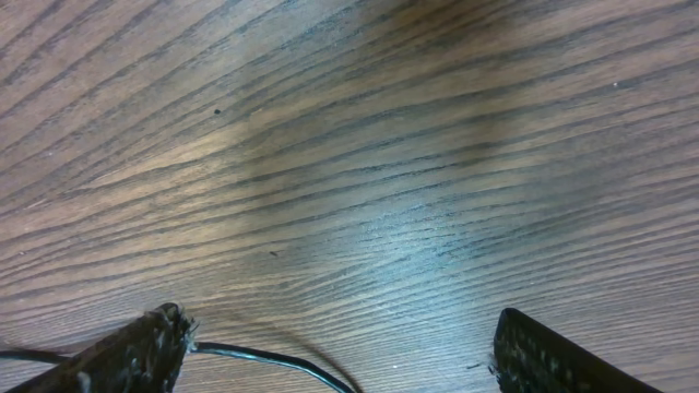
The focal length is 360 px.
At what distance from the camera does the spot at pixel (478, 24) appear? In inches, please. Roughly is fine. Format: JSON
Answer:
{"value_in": 4}
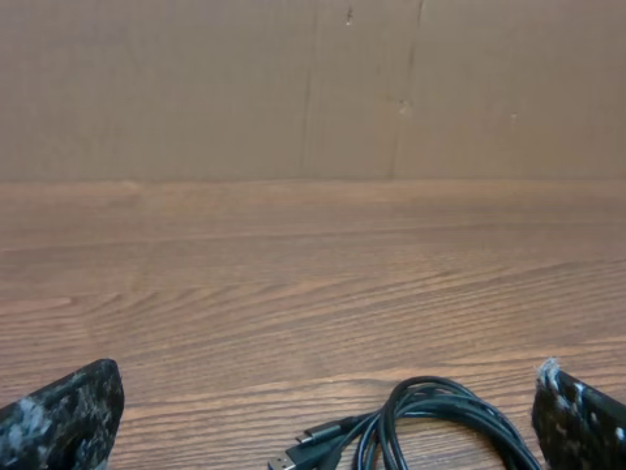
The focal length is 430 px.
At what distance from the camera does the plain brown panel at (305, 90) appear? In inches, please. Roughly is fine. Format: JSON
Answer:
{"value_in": 23}
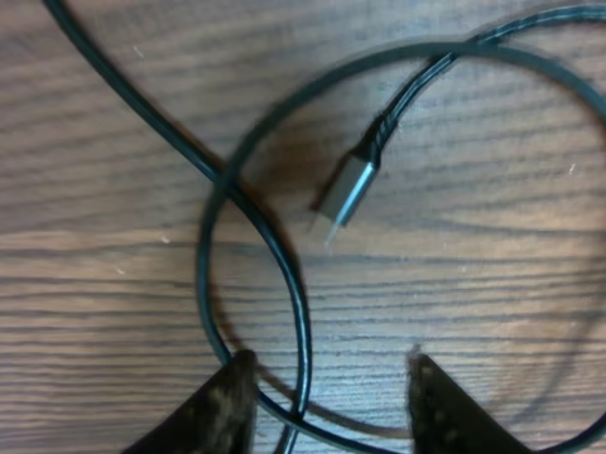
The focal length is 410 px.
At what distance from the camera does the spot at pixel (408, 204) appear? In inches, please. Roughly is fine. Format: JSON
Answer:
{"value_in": 5}
